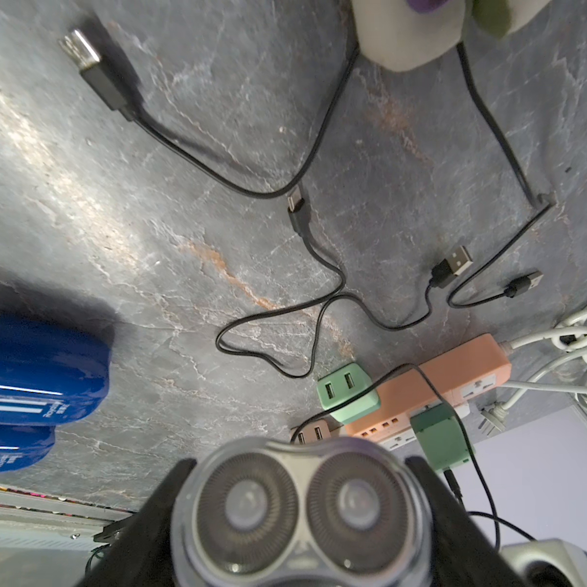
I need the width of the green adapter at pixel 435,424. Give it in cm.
To fit around the green adapter at pixel 435,424, the fingers should spread 3.8 centimetres.
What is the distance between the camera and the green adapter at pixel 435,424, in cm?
Looking through the camera, the green adapter at pixel 435,424 is about 30.2 centimetres away.
